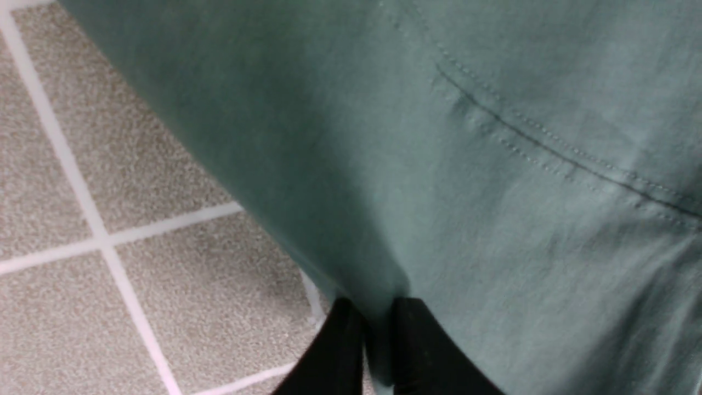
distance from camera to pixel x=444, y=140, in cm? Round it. about 13cm
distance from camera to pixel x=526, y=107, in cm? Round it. about 13cm
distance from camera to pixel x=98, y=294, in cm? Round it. about 12cm
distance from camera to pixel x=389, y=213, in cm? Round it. about 12cm
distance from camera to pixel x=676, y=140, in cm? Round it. about 14cm
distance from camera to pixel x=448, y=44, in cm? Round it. about 12cm
